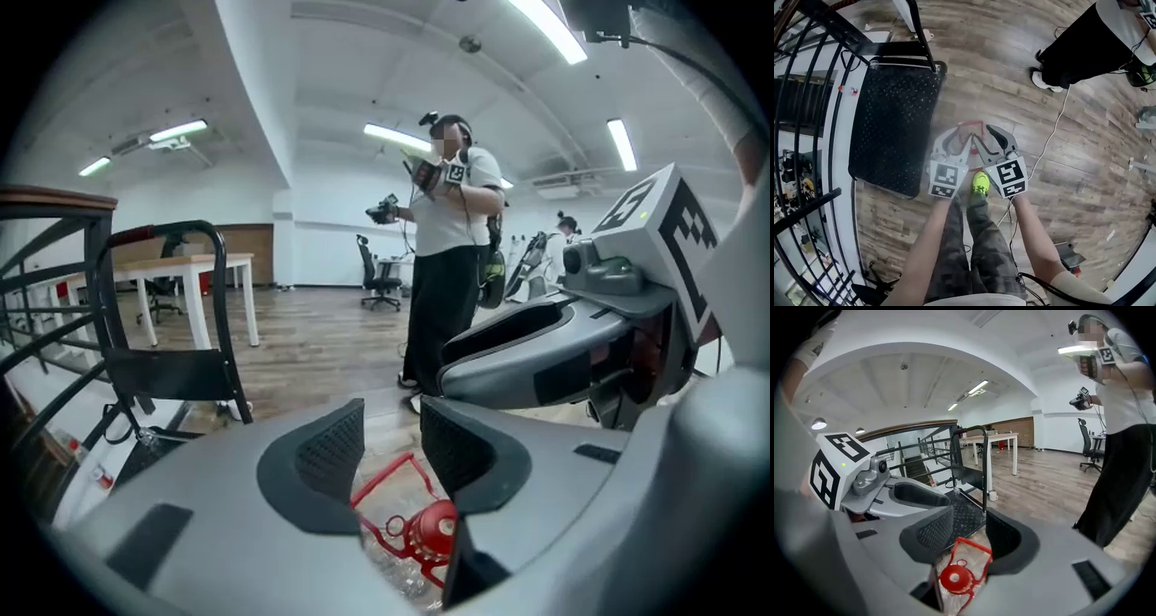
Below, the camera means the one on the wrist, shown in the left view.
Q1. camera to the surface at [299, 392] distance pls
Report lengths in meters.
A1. Estimated at 0.907 meters.

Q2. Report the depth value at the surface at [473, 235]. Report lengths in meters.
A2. Somewhere near 0.651 meters.

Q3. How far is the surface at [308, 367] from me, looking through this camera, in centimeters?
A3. I'd say 114.6 centimeters.

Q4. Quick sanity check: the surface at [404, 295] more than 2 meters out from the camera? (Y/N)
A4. Y

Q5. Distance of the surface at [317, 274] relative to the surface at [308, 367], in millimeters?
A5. They're about 3174 millimeters apart.

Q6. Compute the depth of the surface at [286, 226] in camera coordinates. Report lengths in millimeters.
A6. The surface at [286, 226] sits about 3257 millimeters away.

